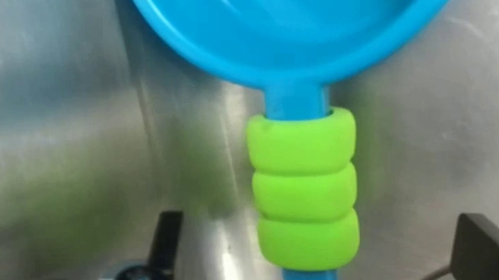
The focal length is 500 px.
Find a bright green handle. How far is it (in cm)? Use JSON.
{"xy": [300, 151], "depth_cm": 15.9}
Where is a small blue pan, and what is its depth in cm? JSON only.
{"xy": [282, 2], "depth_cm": 19.4}
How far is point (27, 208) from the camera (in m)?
0.158
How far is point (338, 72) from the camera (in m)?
0.152
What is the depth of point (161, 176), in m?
0.221
